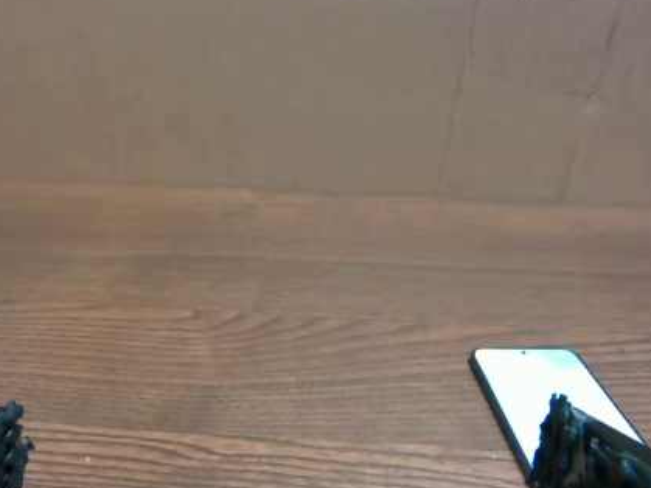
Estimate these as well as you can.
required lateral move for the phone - right
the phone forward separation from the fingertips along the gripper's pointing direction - 19.8 cm
